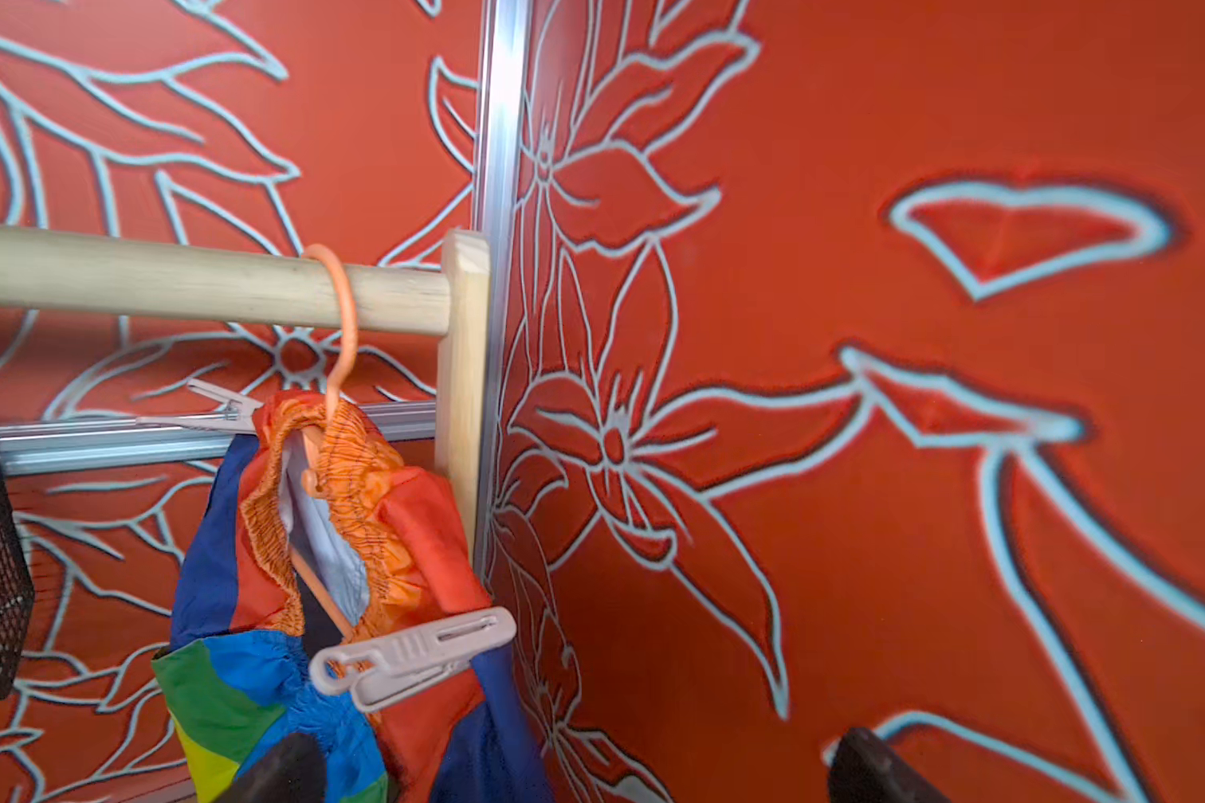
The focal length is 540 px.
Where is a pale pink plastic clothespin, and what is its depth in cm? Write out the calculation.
Position in the image: (410, 653)
Edge pixels: (315, 689), (511, 640)
Span in pixels = sqrt((511 - 315)^2 + (689 - 640)^2) = 202 px
Physical span ≈ 7.0 cm
Depth = focal length * physical span / span in pixels = 540 * 7.0 / 202 = 18.7 cm
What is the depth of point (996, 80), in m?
0.186
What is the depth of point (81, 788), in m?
0.562
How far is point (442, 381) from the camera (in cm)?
28.7
